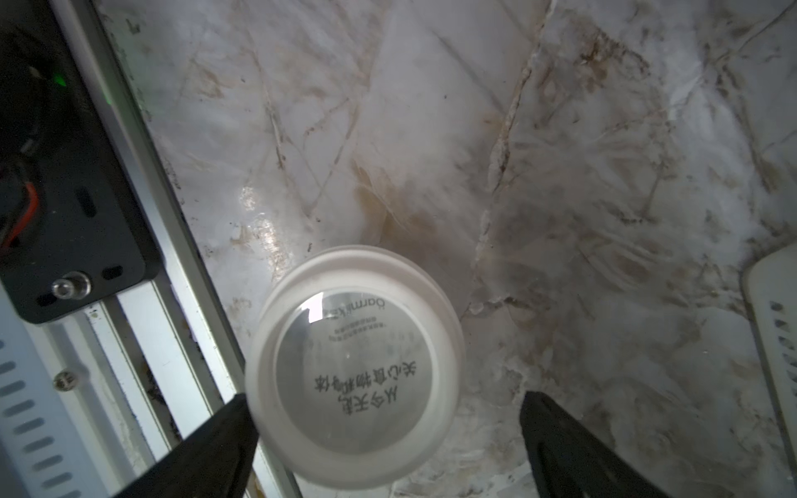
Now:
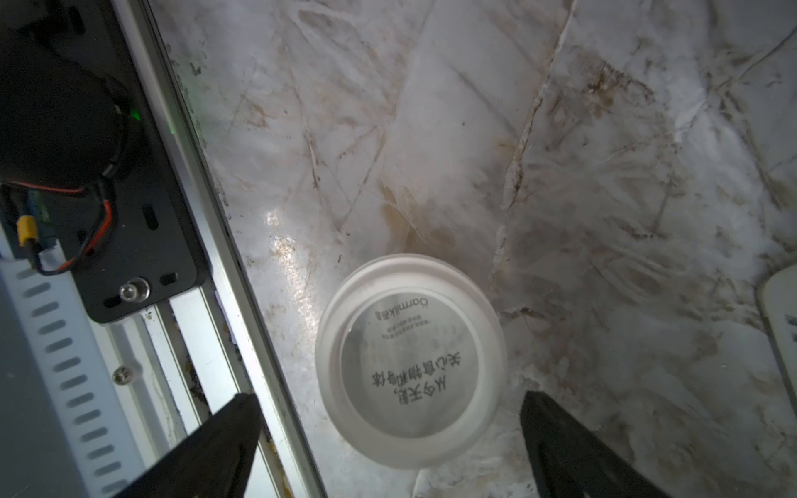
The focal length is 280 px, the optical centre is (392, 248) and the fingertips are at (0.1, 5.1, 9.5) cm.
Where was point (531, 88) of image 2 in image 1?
[520, 57]
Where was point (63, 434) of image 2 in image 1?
[3, 445]
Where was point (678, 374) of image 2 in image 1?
[661, 361]
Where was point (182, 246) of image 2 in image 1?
[126, 235]
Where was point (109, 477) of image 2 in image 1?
[59, 489]
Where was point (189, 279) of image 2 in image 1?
[138, 272]
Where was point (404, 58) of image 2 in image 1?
[379, 20]
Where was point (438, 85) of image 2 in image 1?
[417, 52]
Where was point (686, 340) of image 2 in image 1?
[671, 328]
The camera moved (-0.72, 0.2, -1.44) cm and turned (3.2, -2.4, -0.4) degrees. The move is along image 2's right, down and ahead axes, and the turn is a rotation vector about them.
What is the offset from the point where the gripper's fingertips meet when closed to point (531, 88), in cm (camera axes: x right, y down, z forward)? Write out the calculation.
Same point in image 1: (520, 57)
Lens distortion: small
With the camera's turn undone = (520, 57) rotated by (-3.2, 2.4, 0.4) degrees = (531, 77)
Disparity in y = 77 − 88 = -11 px
Pixels from centre = 77 − 248 = -171 px
Depth = (focal length × move down − pixels from centre × move ahead) ÷ disparity = (280 × 0.2 − (-171) × (-1.44)) ÷ (-11) = (56 − 246.24) ÷ (-11) = -190.24 ÷ (-11) = 17.3 cm
Right of the camera ≈ 8.6 cm
Down from the camera ≈ -9.3 cm
From the fingertips = (right, down, depth) − fingertips = (8.6, -9.3, 17.3) − (0.1, 5.1, 9.5) = (8.5, -14.4, 7.8) cm
Between the fingers? no
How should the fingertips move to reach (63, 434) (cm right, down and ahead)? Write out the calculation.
Same point in image 1: (3, 445)
Lens distortion: small
With the camera's turn undone = (3, 445) rotated by (-3.2, 2.4, 0.4) degrees = (20, 455)
Disparity in x = 20 − 63 = -43 px
Pixels from centre = 20 − 392 = -372 px
Depth = (focal length × move right − pixels from centre × move ahead) ÷ disparity = (280 × (-0.72) − (-372) × (-1.44)) ÷ (-43) = (-201.6 − 535.68) ÷ (-43) = -737.28 ÷ (-43) = 17.1 cm
Right of the camera ≈ -20.2 cm
Down from the camera ≈ 10.6 cm
From the fingertips = (right, down, depth) − fingertips = (-20.2, 10.6, 17.1) − (0.1, 5.1, 9.5) = (-20.3, 5.5, 7.6) cm
Between the fingers? no
